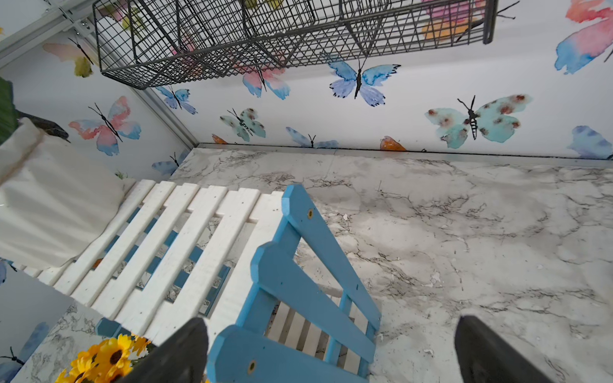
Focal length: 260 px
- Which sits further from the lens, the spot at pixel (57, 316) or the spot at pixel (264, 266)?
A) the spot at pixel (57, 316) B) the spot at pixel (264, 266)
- A) the spot at pixel (57, 316)
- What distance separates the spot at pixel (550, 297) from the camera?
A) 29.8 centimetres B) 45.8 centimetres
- A) 29.8 centimetres
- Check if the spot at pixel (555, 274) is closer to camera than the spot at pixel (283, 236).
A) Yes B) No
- B) No
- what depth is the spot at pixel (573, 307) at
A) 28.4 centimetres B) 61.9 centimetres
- A) 28.4 centimetres
